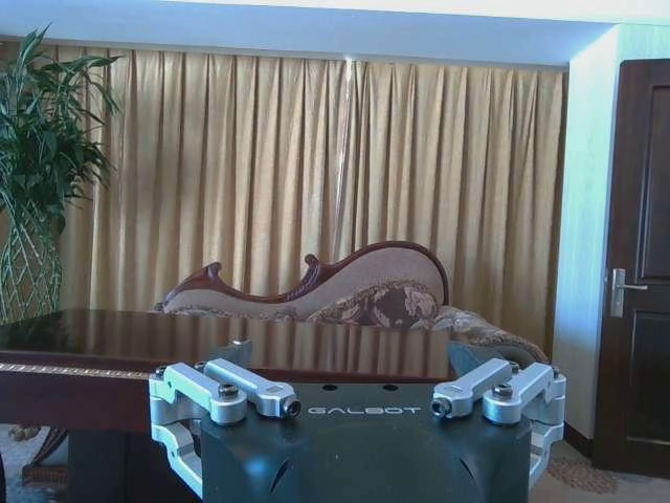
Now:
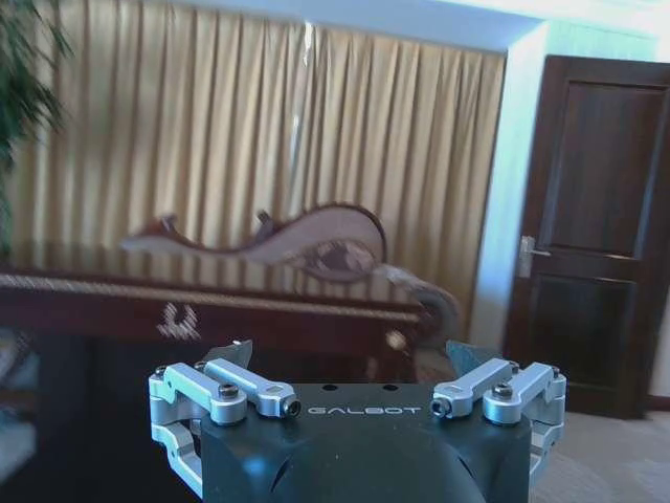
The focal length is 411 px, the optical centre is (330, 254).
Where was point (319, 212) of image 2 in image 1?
[370, 252]
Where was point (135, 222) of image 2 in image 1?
[185, 274]
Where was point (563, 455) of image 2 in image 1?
out of view
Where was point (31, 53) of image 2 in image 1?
[82, 116]
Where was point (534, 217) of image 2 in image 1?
[623, 245]
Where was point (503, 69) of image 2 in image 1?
[562, 84]
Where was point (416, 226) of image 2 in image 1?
[475, 263]
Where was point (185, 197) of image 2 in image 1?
[231, 244]
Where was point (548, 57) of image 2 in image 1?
[623, 63]
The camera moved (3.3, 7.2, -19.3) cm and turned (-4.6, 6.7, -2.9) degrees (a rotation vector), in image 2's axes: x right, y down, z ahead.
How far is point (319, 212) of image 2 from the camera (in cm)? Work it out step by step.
Same point in image 1: (370, 252)
Lens distortion: small
Without the rotation = (370, 252) rotated by (4.6, -6.7, 2.9) degrees = (323, 220)
Shift in y = 220 − 212 = 8 px, too small to triangulate
Estimated depth ≈ 257.5 cm
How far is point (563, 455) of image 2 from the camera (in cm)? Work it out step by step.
Same point in image 1: out of view, so can't triangulate
Estimated depth ≈ 184.5 cm
